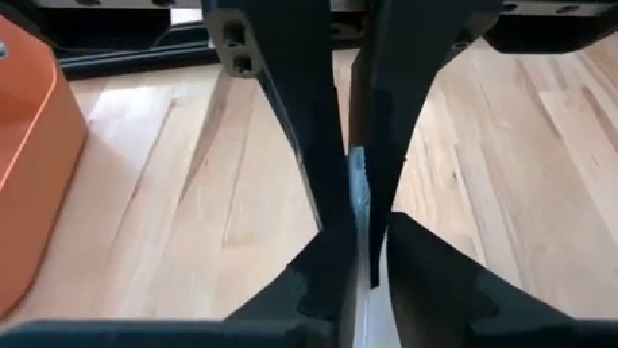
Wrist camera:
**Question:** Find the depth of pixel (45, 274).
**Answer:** 35.1 centimetres

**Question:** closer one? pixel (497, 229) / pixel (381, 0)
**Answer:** Pixel (381, 0)

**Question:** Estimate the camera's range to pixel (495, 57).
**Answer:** 43.8 centimetres

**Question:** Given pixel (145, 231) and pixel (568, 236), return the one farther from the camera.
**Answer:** Pixel (145, 231)

